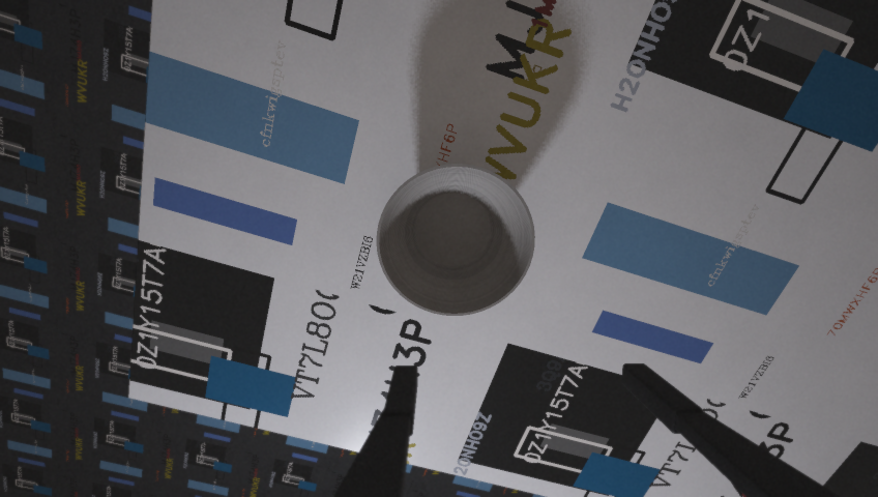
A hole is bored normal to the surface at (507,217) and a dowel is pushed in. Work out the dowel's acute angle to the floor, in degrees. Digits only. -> 30
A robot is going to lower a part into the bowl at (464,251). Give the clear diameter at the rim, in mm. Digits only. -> 91
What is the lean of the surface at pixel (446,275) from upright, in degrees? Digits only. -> 31
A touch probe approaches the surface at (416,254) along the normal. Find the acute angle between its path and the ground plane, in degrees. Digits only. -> 31
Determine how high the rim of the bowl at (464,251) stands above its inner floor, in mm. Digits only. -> 35
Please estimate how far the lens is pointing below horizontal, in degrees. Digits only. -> 73
